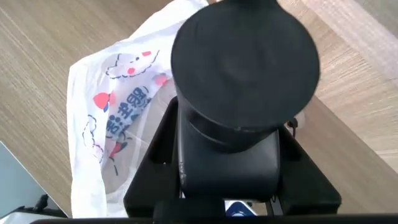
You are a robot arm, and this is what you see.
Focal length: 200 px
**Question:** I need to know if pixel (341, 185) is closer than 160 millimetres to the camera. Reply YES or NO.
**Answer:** NO.

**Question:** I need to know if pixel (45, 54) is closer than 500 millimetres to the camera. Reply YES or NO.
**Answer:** YES.

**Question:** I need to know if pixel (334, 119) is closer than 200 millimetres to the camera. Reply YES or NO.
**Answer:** NO.

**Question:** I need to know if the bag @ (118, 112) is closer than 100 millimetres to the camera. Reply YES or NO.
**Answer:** NO.

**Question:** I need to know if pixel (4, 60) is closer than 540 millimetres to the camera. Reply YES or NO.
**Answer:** YES.

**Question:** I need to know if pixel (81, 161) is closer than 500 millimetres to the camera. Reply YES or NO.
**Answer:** YES.

